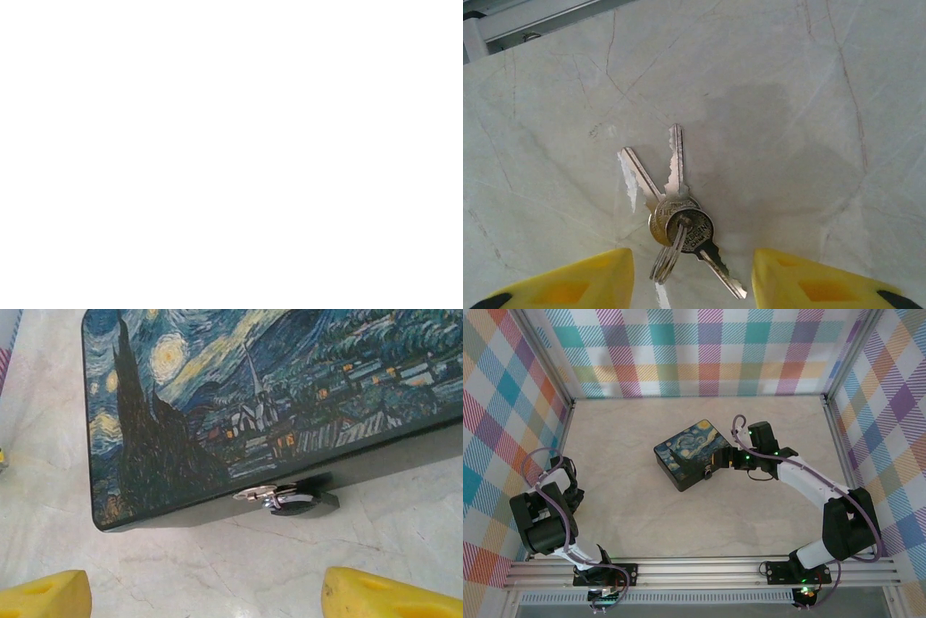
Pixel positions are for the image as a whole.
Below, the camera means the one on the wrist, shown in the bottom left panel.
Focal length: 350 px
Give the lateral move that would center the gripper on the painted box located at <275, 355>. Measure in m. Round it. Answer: 0.03 metres to the right
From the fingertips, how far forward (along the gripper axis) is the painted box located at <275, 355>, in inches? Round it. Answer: 4 inches
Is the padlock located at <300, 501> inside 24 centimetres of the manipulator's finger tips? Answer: Yes
